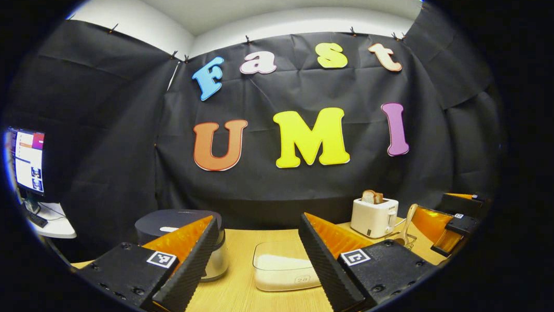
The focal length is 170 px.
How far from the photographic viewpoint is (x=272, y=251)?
48.4 centimetres

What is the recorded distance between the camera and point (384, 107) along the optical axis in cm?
64.1

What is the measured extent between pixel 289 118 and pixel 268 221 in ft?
1.834

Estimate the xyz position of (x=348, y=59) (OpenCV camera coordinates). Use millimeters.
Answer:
(429, -613, 722)

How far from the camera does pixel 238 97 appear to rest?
0.839 metres

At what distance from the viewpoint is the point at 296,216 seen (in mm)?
711

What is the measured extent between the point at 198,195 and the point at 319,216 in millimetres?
600

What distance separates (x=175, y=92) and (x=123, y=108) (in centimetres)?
41.1

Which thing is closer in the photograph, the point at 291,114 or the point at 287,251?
the point at 287,251

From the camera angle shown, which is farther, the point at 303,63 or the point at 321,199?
the point at 303,63

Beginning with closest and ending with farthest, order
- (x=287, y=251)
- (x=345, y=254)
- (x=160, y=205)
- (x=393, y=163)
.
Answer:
1. (x=345, y=254)
2. (x=287, y=251)
3. (x=393, y=163)
4. (x=160, y=205)

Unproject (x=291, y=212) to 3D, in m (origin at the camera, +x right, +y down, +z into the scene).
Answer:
(0.072, 0.293, 0.708)

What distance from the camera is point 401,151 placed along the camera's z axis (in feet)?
1.967

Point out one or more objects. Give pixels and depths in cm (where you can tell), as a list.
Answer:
- monitor (28, 161)
- white toaster (373, 216): 47.9 cm
- wooden spoon (407, 224)
- dark rice cooker (174, 218)

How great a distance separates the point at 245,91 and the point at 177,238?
894 mm

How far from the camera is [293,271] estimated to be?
32.6 cm

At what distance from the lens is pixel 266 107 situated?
2.575 ft

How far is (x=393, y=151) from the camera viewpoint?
615mm
